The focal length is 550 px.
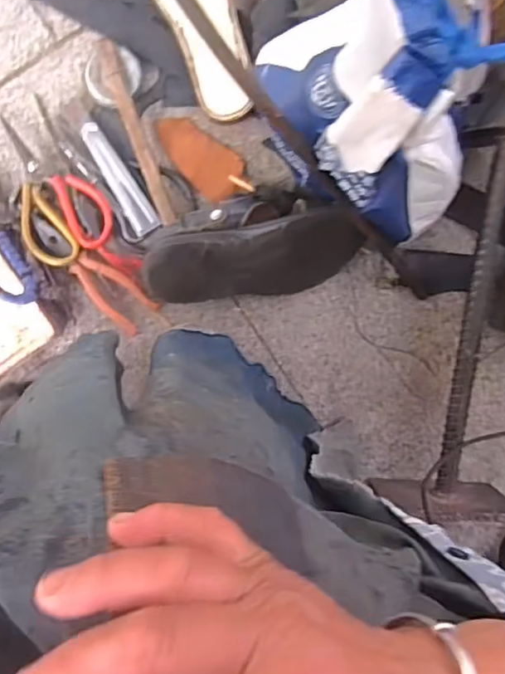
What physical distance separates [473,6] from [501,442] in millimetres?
490

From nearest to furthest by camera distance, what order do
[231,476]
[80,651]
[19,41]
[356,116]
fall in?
[80,651]
[231,476]
[356,116]
[19,41]

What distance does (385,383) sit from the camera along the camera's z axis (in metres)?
0.68

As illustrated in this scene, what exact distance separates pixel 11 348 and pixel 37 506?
15.46 inches

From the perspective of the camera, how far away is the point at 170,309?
646 mm

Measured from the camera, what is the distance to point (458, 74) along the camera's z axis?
42.3cm

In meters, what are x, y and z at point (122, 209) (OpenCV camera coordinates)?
(-0.151, -0.145, 0.612)

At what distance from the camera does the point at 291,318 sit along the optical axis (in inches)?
26.25

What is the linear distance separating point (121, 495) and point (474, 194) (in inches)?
22.82

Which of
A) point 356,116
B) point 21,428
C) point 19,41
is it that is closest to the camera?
point 21,428

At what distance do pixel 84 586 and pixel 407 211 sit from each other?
1.551 ft

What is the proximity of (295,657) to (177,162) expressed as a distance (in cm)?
56.6

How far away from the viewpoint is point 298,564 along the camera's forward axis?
0.26m

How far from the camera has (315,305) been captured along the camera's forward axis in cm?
66.8

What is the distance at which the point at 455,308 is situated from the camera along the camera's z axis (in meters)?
0.68

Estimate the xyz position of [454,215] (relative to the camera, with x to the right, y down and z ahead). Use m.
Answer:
(0.231, -0.144, 0.678)

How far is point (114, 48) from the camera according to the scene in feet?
1.90

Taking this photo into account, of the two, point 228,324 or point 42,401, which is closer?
point 42,401

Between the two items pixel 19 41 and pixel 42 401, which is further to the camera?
pixel 19 41

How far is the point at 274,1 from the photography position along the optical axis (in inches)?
23.77

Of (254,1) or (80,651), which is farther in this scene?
(254,1)

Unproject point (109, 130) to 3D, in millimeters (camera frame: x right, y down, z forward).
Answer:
(-166, -235, 612)

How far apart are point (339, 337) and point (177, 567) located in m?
0.52
